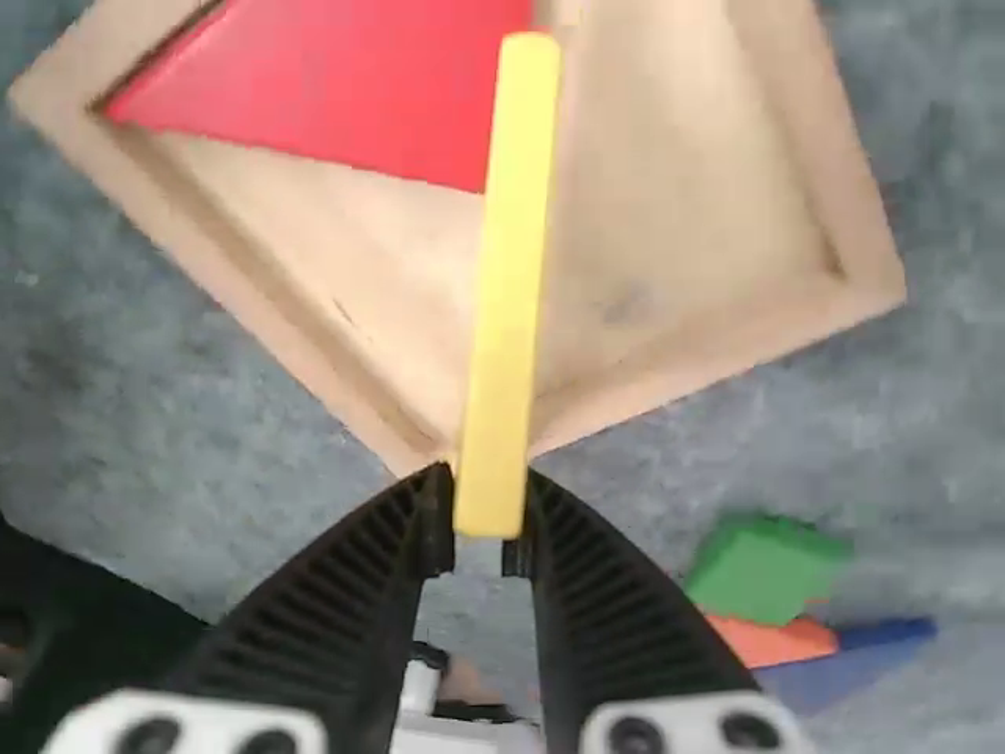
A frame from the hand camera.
**Question:** If you pan a magnifier downward starting at the photo's top edge, which of the red triangle located at (374, 85) or the smooth yellow triangle located at (511, 263) does it pass over first?
**Answer:** the red triangle

**Question:** Where should a robot be, right or left of the wooden tray located at (719, 234), to pull it away from the side edge of the picture it's nearest?
**Answer:** left

**Question:** If the picture were mirrored top-to-bottom, would the smooth yellow triangle located at (511, 263) then sit nearer the bottom edge than the red triangle located at (374, 85)?
**Answer:** no

